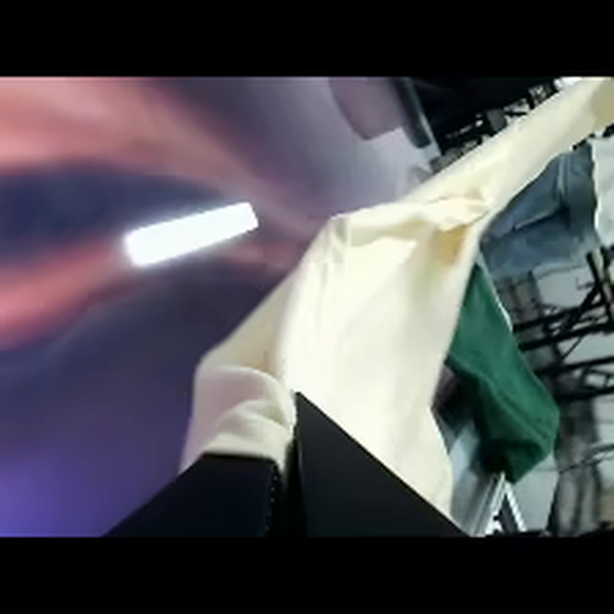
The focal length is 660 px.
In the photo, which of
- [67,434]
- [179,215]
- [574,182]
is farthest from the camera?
[574,182]

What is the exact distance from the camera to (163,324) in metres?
0.477

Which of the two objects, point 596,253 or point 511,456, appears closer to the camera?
point 511,456

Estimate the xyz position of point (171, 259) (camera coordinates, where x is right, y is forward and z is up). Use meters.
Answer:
(-0.088, 0.506, 0.045)

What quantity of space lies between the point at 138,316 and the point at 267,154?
284mm

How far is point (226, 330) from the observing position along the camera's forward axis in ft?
1.754

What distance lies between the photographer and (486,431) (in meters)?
0.945

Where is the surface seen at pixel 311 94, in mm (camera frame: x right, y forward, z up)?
(31, 799, 271)

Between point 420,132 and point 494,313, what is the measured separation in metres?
0.336

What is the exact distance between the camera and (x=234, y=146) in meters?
0.627

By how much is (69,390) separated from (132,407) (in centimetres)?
4.9

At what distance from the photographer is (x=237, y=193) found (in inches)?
24.13

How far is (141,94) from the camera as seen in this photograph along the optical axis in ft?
1.764

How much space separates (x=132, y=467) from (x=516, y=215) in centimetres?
211.9

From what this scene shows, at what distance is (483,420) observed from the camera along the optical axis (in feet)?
3.065

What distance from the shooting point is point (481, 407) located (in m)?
0.917

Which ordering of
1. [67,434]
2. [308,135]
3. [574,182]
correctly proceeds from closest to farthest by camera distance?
[67,434] < [308,135] < [574,182]

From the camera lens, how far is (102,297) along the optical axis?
0.441 metres

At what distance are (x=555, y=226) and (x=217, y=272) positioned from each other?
6.563 ft

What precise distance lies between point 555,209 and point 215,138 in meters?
1.902

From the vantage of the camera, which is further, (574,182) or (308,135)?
(574,182)

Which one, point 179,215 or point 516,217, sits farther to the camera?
point 516,217

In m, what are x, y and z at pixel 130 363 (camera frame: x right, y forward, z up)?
(-0.104, 0.440, -0.030)
